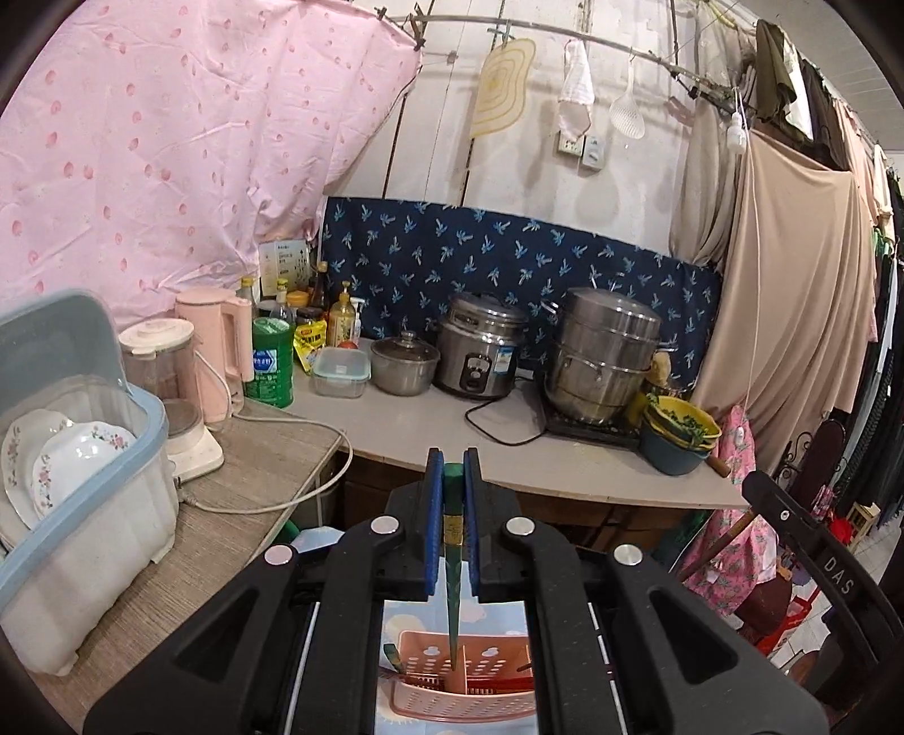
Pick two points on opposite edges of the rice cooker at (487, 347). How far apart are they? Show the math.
True span ≈ 22.0 cm
Opposite edges: (438, 338), (517, 354)
Apparent span = √((517 − 438)² + (354 − 338)²) = 81 px
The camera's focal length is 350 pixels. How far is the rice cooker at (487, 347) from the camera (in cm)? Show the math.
Depth = focal length × true span / apparent span = 350 × 22.0 / 81 = 95.1 cm
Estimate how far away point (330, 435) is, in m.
0.641
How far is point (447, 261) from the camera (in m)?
1.111
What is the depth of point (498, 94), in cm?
80.3
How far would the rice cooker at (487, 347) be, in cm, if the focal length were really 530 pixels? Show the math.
Depth = focal length × true span / apparent span = 530 × 22.0 / 81 = 144.0 cm
